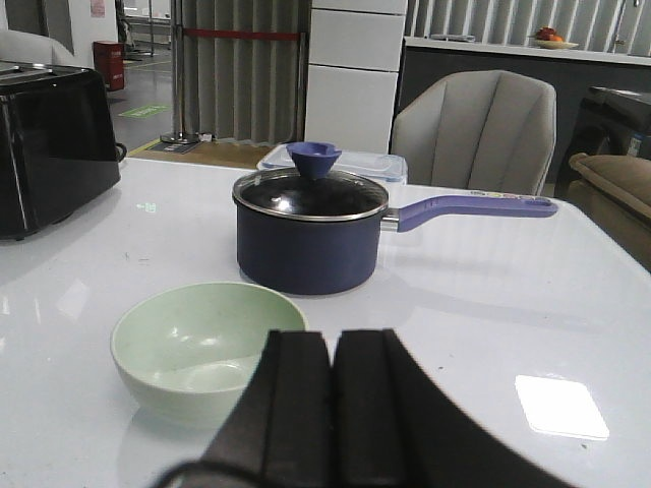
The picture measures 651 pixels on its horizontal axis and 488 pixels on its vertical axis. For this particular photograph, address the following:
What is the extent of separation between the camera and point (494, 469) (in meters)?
0.07

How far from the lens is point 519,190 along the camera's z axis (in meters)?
1.47

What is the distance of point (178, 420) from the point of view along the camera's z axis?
325mm

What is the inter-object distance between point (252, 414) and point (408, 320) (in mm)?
426

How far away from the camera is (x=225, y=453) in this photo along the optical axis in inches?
2.94

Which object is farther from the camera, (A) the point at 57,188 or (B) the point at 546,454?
(A) the point at 57,188

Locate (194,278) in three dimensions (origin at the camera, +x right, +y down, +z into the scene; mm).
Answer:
(-138, 50, 544)

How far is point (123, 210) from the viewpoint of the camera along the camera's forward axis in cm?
70.2

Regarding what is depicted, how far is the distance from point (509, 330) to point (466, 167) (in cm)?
120.4

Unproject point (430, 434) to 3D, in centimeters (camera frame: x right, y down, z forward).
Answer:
(1.7, 3.1, 7.8)

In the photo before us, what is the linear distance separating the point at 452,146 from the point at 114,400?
1.43m

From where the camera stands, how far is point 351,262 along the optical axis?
518 millimetres

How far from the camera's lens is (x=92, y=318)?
1.517ft

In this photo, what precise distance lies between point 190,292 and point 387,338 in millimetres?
335

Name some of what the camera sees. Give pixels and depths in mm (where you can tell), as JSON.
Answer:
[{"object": "clear lidded plastic box", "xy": [336, 161]}, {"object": "green bowl", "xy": [202, 346], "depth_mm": 431}]

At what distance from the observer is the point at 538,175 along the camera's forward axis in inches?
55.51

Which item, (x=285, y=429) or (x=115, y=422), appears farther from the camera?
(x=115, y=422)

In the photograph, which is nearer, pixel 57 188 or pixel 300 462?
pixel 300 462
